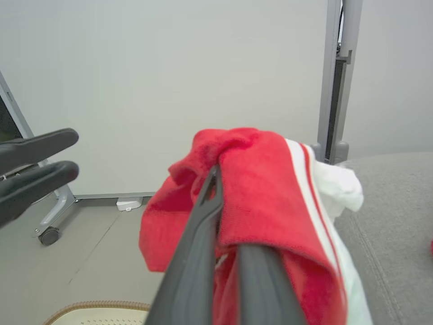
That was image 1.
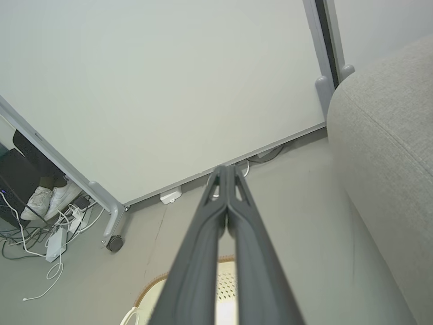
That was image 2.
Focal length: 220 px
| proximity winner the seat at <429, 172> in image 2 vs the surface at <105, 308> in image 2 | seat at <429, 172> in image 2 |
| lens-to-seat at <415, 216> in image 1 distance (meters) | 0.25 |
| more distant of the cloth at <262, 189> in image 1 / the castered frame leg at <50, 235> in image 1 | castered frame leg |
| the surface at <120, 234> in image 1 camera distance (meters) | 0.80 |
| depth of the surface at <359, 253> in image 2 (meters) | 0.48 |
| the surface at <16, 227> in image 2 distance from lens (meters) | 1.51 |
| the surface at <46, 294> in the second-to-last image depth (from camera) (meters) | 0.64 |
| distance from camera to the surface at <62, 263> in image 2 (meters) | 1.05 |
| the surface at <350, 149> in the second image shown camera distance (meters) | 0.35 |
